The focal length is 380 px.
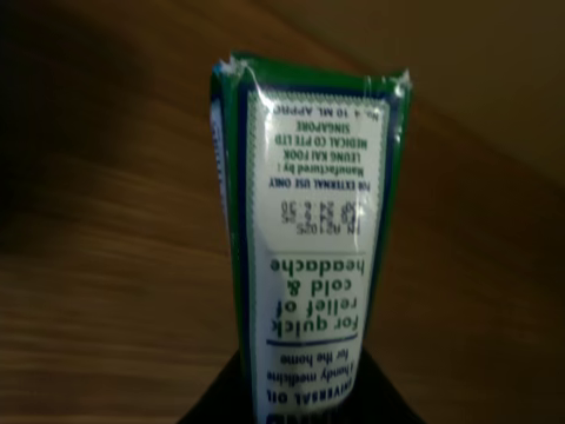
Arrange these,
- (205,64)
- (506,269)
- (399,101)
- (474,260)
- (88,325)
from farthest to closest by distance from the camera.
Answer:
(506,269)
(474,260)
(205,64)
(88,325)
(399,101)

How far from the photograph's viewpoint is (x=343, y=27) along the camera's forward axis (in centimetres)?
26.6

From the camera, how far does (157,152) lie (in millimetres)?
180

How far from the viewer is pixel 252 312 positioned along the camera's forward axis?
0.198ft

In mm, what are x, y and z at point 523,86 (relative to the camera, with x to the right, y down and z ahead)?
(200, -104, 304)

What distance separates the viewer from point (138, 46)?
0.628ft

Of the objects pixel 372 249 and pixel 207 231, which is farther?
pixel 207 231

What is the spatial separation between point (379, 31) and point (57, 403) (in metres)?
0.278

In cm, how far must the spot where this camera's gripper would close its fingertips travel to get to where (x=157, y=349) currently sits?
8.3

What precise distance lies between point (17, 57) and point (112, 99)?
0.037m

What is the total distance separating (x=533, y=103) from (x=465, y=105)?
0.191 feet

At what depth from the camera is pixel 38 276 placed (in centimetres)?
14.1

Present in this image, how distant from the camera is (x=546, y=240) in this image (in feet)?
1.270

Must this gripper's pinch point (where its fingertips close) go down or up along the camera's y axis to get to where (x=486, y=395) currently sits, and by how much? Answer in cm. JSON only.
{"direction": "down", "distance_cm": 9.3}

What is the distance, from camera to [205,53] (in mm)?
214

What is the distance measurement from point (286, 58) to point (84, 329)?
7.65 inches

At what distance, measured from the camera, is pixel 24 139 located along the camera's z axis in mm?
151

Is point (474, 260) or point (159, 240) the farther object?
point (474, 260)

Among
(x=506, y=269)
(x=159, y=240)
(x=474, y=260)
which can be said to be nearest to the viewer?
(x=159, y=240)

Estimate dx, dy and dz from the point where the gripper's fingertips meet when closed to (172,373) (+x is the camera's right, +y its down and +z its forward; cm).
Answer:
(-4.8, 3.0, 5.9)

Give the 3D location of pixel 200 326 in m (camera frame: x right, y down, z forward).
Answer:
(-0.035, 0.049, 0.166)

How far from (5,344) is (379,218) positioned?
0.442 ft

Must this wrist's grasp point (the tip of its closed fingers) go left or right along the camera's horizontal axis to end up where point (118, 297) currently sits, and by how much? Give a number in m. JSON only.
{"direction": "left", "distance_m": 0.069}

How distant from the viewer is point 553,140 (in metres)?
0.364

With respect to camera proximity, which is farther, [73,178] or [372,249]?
[73,178]

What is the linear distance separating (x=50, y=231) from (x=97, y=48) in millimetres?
89

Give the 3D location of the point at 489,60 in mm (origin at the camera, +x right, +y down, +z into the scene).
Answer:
(159, -117, 284)
